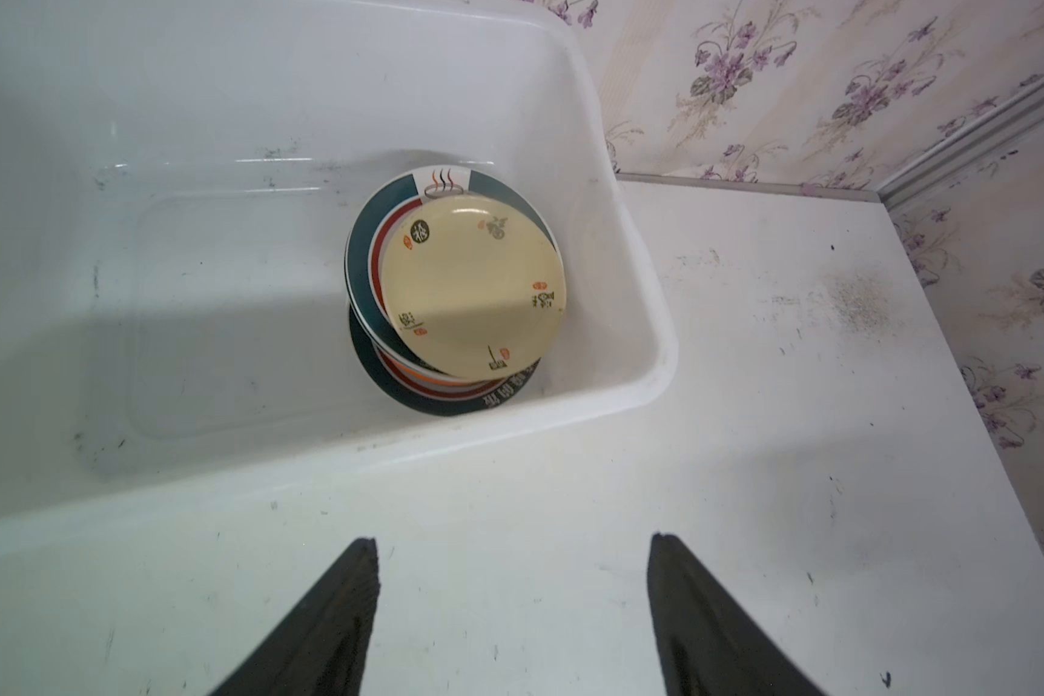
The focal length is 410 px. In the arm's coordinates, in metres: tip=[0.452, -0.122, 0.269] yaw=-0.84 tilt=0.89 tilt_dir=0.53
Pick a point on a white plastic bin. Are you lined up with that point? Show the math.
White plastic bin: at (195, 126)
Where the gripper would land if lowered vertically: (441, 523)
Offset right in the picture ≈ -0.225 m
Offset up in the picture ≈ 0.287 m
Picture right, in the arm's axes = (cos(yaw), sin(yaw)) = (cos(-0.84), sin(-0.84)) = (0.667, -0.745)
Picture up, in the arm's axes = (-sin(yaw), cos(yaw)) = (0.745, 0.667)
Move = offset right × picture right + offset up × picture up = -0.225 × (0.667, -0.745) + 0.287 × (0.745, 0.667) = (0.064, 0.359) m
New position = tip + move = (0.452, -0.122) + (0.064, 0.359) = (0.516, 0.237) m
Distance to move = √(0.064² + 0.359²) = 0.365 m
Lined up (within 0.02 m)? 0.365 ≥ 0.02, so no
